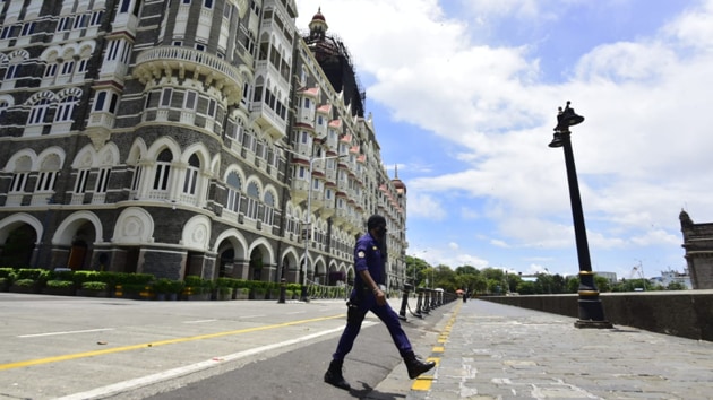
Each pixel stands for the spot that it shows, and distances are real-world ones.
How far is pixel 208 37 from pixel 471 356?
25853 millimetres

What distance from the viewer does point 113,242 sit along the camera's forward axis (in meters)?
21.7

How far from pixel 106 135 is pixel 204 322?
2225 centimetres

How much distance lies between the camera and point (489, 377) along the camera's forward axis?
400 cm

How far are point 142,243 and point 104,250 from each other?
3.23 meters

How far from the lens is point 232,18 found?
2664 centimetres

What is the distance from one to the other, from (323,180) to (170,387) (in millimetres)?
37418

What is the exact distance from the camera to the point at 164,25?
994 inches

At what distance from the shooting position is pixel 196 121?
23438mm

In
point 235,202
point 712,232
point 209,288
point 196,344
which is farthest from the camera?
point 712,232

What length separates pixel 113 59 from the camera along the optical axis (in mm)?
26547

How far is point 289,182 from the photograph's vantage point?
35.2 m

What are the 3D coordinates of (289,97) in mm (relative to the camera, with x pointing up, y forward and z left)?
(9315, 35188, 6124)

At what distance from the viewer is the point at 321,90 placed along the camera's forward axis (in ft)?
145

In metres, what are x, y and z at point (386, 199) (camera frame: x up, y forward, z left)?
(0.11, 72.56, -5.62)

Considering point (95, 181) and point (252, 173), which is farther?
point (252, 173)

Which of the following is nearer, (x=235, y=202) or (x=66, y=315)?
(x=66, y=315)

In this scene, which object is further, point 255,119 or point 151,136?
point 255,119

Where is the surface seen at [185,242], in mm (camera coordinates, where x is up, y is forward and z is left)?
(-2384, 21734, 9632)

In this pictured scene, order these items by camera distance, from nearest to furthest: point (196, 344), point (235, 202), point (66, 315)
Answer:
1. point (196, 344)
2. point (66, 315)
3. point (235, 202)

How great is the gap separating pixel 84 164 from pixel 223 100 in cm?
1010

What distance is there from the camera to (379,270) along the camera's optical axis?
13.6ft

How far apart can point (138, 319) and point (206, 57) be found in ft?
65.1
